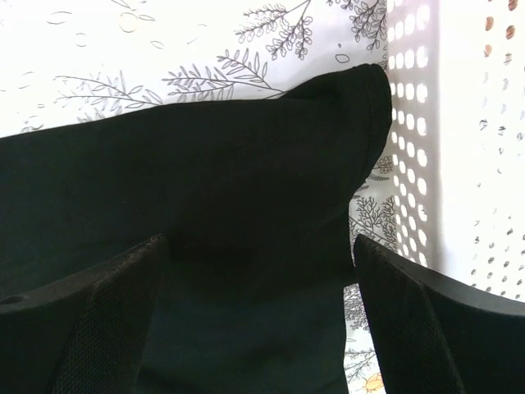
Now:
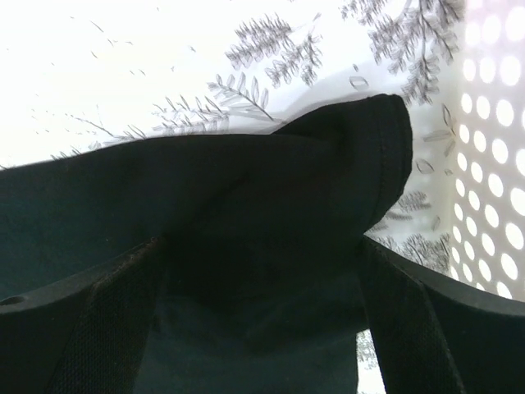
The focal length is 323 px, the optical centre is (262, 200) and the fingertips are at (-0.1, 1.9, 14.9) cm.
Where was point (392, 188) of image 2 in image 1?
[378, 146]
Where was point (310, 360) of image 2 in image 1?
[302, 314]
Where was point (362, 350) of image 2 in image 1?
[348, 307]
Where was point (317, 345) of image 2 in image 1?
[309, 295]
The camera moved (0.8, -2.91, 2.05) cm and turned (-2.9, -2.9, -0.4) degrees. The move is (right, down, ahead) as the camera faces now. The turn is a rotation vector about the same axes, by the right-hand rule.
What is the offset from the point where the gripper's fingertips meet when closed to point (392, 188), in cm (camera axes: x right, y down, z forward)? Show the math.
Same point in image 1: (378, 146)
Lens distortion: small
Corrected for the turn = (378, 146) rotated by (2.9, 2.9, 0.4) degrees = (399, 129)
Shift in y = 129 - 188 = -59 px
Pixels from centre = 129 - 200 = -71 px
Depth = (focal length * move down - pixels from centre * move ahead) / shift = (323 * (-2.91) - (-71) * 2.05) / (-59) = (-939.93 - (-145.55)) / (-59) = -794.38 / (-59) = 13.5 cm
Right of the camera = (x - centre x) * depth / focal length = (392 - 262) * 13.5 / 323 = 5.4 cm
Down from the camera = (y - centre y) * depth / focal length = (188 - 200) * 13.5 / 323 = -0.5 cm
Offset = (right, down, depth) - fingertips = (5.4, -0.5, 13.5) - (-0.1, 1.9, 14.9) = (5.5, -2.4, -1.4) cm
Would closing now pinch that exact spot? no
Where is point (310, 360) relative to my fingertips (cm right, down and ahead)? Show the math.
Same point in image 1: (302, 314)
Lens distortion: small
Corrected for the turn = (302, 314) rotated by (2.9, 2.9, 0.4) degrees = (317, 297)
Shift in y = 297 - 360 = -63 px
Pixels from centre = 297 - 200 = 97 px
Depth = (focal length * move down - pixels from centre * move ahead) / shift = (323 * (-2.91) - 97 * 2.05) / (-63) = (-939.93 - 198.85) / (-63) = -1138.78 / (-63) = 18.1 cm
Right of the camera = (x - centre x) * depth / focal length = (310 - 262) * 18.1 / 323 = 2.7 cm
Down from the camera = (y - centre y) * depth / focal length = (360 - 200) * 18.1 / 323 = 9.0 cm
Offset = (right, down, depth) - fingertips = (2.7, 9.0, 18.1) - (-0.1, 1.9, 14.9) = (2.8, 7.1, 3.2) cm
Would closing now pinch that exact spot? no
